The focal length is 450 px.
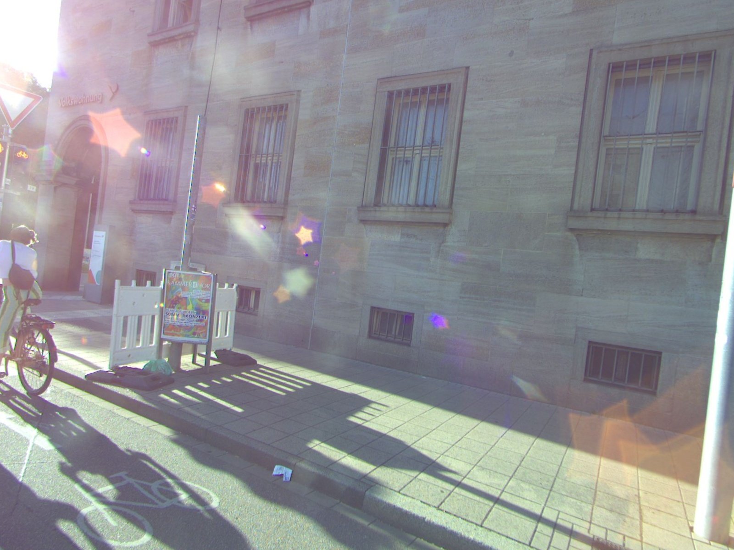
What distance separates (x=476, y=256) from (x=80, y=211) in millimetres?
13142

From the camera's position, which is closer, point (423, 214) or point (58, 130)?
point (423, 214)

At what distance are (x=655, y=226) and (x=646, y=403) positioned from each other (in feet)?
7.01

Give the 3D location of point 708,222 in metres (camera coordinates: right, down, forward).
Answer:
(4.05, -0.60, 5.55)

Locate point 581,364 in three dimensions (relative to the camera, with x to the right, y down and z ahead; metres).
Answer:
(2.86, 1.15, 6.16)

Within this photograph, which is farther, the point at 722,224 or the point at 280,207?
the point at 280,207

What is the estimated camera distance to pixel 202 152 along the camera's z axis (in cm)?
586

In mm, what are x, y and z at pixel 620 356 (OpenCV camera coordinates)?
(3356, 1041, 6113)

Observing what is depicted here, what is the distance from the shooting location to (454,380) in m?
6.93

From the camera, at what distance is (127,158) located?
11594 millimetres

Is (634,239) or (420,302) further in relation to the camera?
(420,302)

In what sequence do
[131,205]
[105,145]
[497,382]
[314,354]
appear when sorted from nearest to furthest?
[497,382], [314,354], [131,205], [105,145]

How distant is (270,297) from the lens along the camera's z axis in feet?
29.1

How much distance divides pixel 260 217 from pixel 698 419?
7608mm

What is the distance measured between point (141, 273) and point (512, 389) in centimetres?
915

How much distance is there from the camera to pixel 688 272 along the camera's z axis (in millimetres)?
5680

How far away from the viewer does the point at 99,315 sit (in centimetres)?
975

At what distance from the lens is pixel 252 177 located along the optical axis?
9.80 m

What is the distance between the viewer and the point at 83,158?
13799 mm

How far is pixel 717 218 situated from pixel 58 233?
51.7 feet

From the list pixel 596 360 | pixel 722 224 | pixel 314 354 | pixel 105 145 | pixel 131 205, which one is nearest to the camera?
pixel 722 224

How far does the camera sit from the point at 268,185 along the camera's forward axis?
374 inches

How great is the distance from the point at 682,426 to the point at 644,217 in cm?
250
